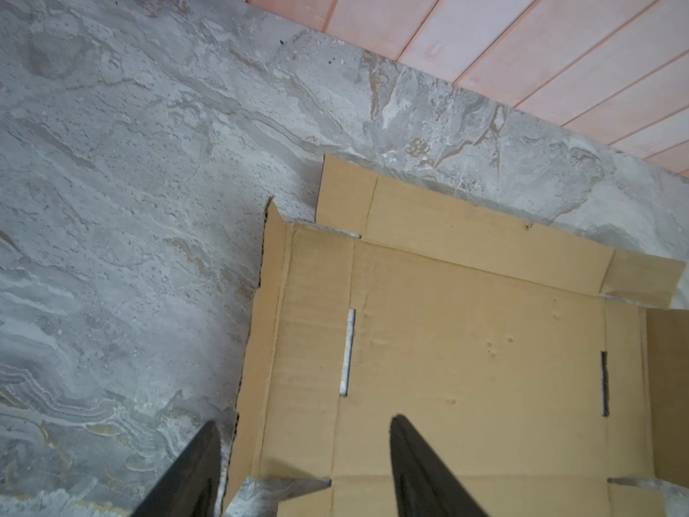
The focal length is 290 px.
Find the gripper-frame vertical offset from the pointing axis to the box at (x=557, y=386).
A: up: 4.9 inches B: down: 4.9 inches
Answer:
B: down: 4.9 inches
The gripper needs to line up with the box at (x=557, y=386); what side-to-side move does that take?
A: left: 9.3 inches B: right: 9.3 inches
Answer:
B: right: 9.3 inches
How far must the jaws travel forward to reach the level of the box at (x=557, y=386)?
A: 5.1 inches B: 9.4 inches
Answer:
A: 5.1 inches
